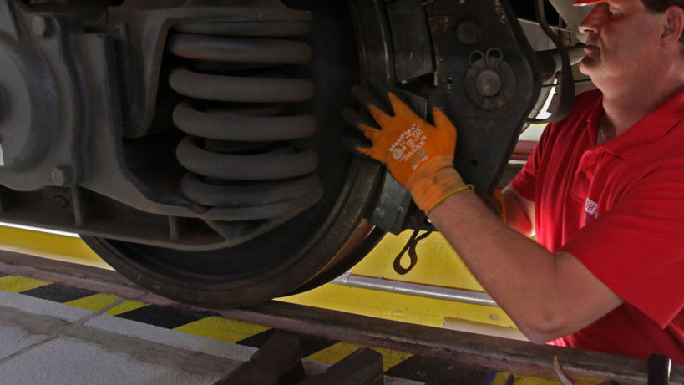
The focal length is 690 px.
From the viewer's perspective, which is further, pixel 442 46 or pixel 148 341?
pixel 148 341

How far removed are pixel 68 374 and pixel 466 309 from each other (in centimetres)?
258

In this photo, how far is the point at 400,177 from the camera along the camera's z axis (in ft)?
5.34

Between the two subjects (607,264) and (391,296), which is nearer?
(607,264)

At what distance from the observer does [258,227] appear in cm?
161

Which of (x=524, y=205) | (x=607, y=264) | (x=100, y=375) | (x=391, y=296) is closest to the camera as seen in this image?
(x=607, y=264)

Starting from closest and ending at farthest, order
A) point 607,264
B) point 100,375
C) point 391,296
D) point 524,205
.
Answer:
point 607,264 < point 100,375 < point 524,205 < point 391,296

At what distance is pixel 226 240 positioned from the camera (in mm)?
1586

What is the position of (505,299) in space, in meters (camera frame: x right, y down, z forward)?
(0.37, 0.24, 1.53)

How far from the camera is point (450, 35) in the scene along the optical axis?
1.59 meters

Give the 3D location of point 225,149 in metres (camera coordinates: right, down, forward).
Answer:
(-0.24, -0.09, 1.51)

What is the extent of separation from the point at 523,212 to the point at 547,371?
85cm

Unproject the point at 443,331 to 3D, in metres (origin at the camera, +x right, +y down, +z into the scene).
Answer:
(0.27, 0.36, 1.83)

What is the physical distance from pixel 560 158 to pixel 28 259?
1.88 metres

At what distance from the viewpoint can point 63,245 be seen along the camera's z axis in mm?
5180

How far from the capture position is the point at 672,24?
1705 mm

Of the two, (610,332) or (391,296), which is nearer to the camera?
(610,332)

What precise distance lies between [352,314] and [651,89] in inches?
40.3

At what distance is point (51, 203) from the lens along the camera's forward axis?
1882 mm

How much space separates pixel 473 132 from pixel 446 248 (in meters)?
2.44

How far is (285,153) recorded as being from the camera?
153cm

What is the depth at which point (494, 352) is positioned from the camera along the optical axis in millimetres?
1690

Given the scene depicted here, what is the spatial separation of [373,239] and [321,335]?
30 centimetres
